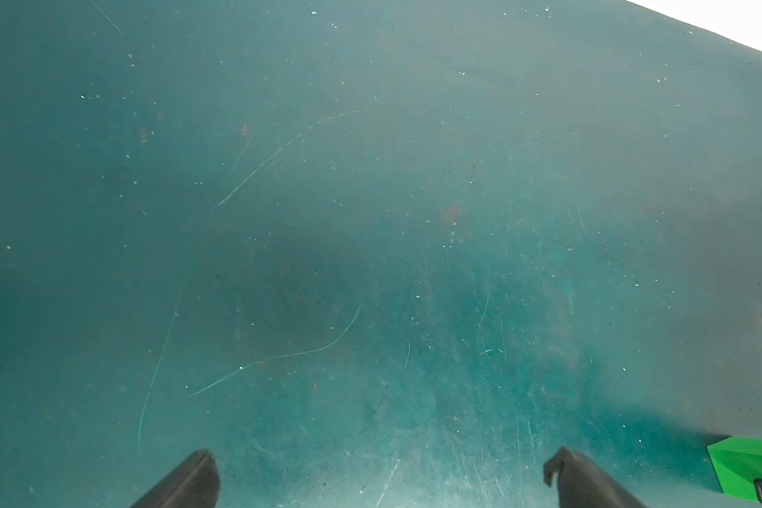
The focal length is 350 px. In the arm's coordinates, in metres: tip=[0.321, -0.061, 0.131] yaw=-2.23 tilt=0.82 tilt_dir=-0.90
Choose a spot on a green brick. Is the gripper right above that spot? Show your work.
Green brick: at (751, 464)
Where the gripper would land: (336, 436)
Error right in the image ≈ 0.280 m
Error up in the image ≈ -0.021 m
Image right, in the arm's axes = (cos(yaw), sin(yaw)) = (cos(-2.23), sin(-2.23)) = (-0.612, -0.790)
Image up, in the arm's axes = (-sin(yaw), cos(yaw)) = (0.790, -0.612)
Move = error right · image right + error up · image up = 0.280 · (-0.612, -0.790) + (-0.021) · (0.790, -0.612) = (-0.188, -0.208) m
New position = tip + move = (0.321, -0.061) + (-0.188, -0.208) = (0.133, -0.269) m
Distance to move = √((-0.188)² + (-0.208)²) = 0.280 m
Lined up (within 0.02 m)? 0.280 ≥ 0.02, so no
